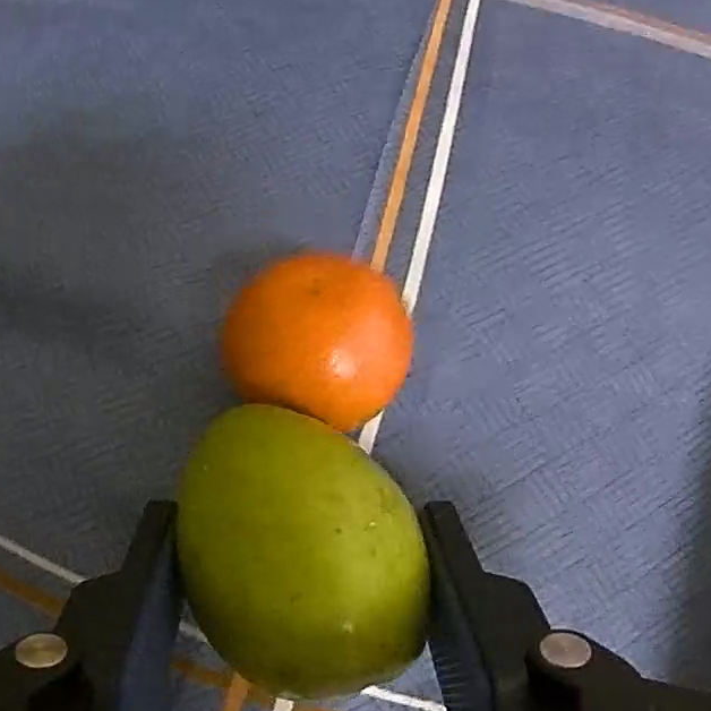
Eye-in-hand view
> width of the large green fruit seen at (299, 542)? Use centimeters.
Approx. 3.8 cm
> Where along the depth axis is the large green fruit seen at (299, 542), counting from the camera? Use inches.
Approx. 3.8 in
